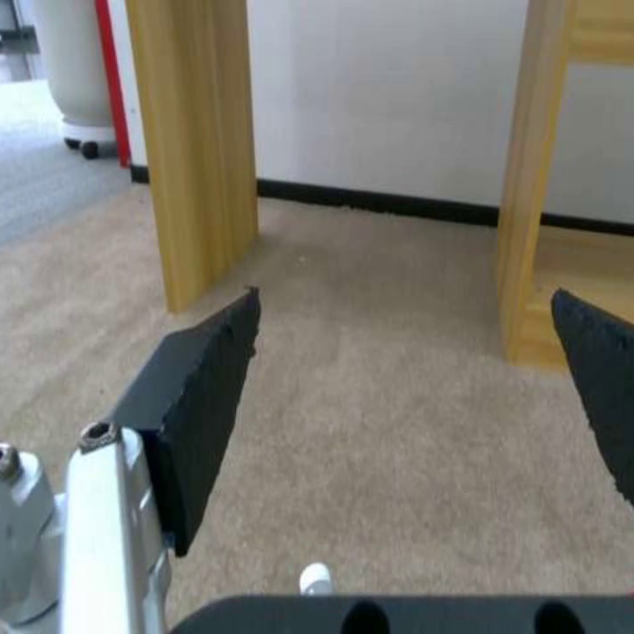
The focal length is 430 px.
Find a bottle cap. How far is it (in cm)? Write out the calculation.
Pixel: (314, 579)
Edges: (298, 579), (332, 579)
Size in pixels = 332 − 298 = 34 px
Actual size ≈ 3.4 cm
Depth = focal length × actual size / size in pixels = 430 × 3.4 / 34 = 43.0 cm
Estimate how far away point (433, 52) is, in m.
1.199
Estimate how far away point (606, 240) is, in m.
0.993
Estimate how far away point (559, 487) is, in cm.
56.7
